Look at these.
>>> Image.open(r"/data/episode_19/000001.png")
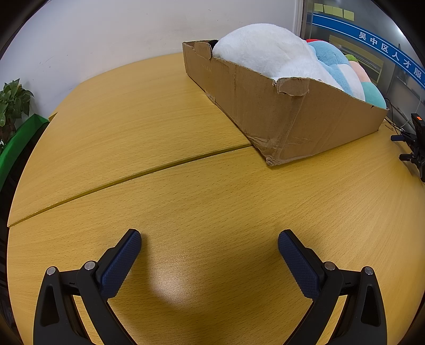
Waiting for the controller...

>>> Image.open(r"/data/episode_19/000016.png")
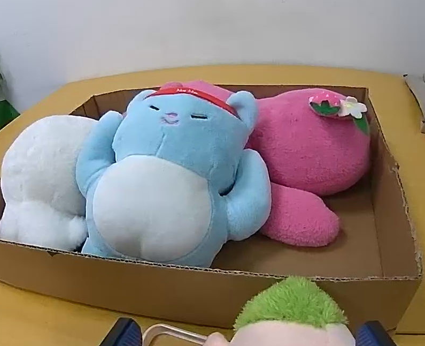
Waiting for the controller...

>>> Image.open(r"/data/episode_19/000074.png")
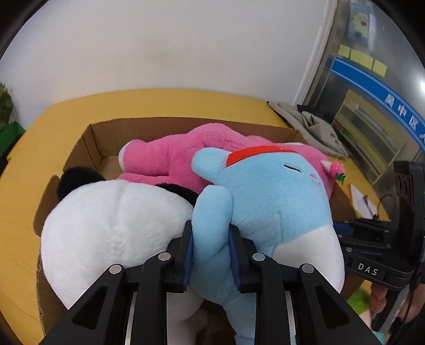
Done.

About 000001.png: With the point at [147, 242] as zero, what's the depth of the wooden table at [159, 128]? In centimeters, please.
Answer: Close to 8.6 cm.
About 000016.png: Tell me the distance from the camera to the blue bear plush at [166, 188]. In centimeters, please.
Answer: It's 24.2 cm away.
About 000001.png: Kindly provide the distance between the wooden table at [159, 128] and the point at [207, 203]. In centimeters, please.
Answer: ~12.8 cm
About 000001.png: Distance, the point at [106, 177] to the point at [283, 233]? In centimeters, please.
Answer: Somewhere around 18.3 cm.
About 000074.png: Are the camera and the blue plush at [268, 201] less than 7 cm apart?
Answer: no
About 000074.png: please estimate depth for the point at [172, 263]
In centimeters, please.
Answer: Around 7.2 cm.
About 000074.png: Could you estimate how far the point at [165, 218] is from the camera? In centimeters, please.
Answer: Roughly 10.3 cm.
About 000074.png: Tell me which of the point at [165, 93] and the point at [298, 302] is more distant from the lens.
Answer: That would be the point at [165, 93].
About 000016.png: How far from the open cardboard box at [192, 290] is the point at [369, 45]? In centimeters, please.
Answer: They're about 85.8 cm apart.
